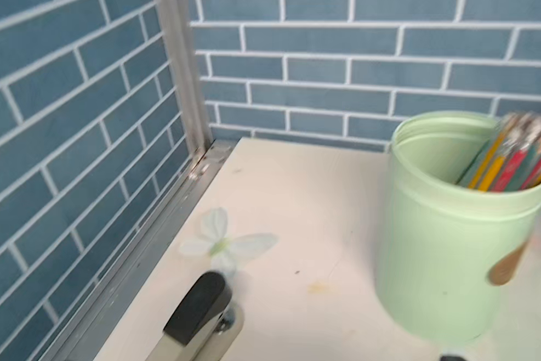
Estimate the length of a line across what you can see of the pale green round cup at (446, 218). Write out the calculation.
True size ~ 18.3 cm
Opposite edges: (399, 323), (492, 117)
Size in pixels = sqrt((492 - 399)**2 + (323 - 117)**2) = 226 px
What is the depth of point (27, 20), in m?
0.341
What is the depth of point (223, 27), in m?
0.549
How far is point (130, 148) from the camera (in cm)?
49.8
